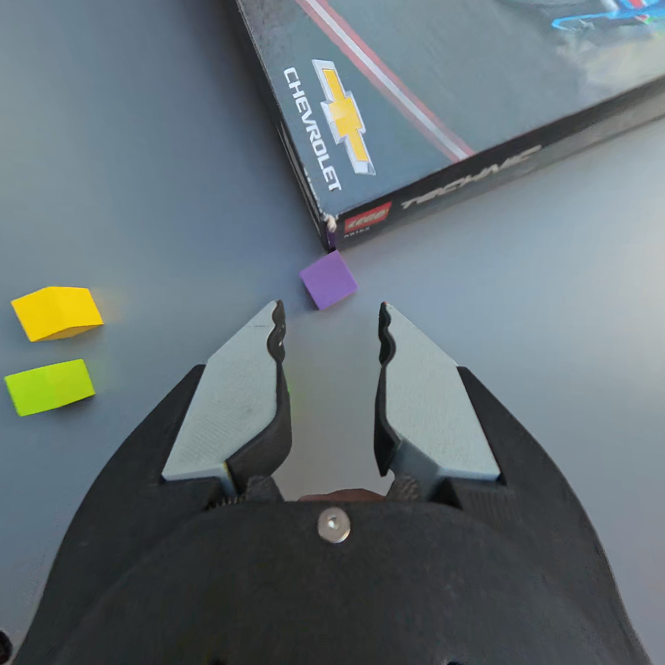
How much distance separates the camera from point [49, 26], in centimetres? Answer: 16.8 centimetres.
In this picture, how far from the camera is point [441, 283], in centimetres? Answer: Its depth is about 18.0 centimetres.
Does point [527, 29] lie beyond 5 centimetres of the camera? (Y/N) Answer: Y
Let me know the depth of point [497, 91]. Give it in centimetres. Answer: Approximately 10.1 centimetres.
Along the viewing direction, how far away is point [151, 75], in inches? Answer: Somewhere near 6.7 inches.
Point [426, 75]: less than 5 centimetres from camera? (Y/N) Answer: N
